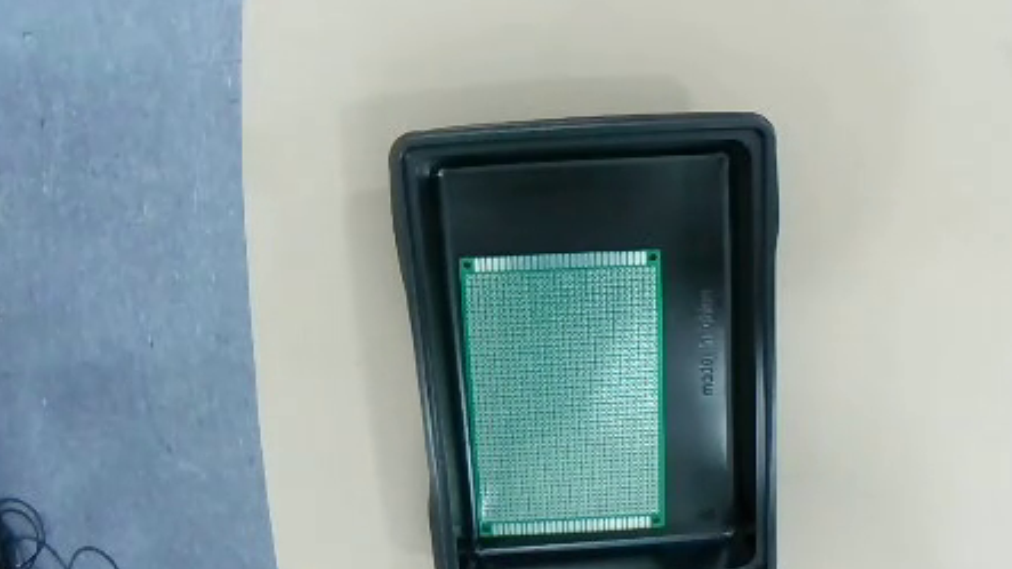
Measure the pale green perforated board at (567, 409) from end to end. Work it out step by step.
Real size ≈ 11.8 cm
Edges: (560, 253), (573, 532)
Size in pixels = √((573 − 560)² + (532 − 253)²) = 279 px
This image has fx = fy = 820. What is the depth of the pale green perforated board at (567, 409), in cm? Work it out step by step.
Distance from the camera = focal length × real size / size in pixels = 820 × 11.8 / 279 = 34.7 cm
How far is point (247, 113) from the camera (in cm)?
30.3
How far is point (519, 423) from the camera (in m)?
0.334
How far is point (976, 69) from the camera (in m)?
0.311
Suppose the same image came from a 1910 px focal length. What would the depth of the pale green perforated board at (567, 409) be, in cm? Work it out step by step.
Distance from the camera = focal length × real size / size in pixels = 1910 × 11.8 / 279 = 80.8 cm
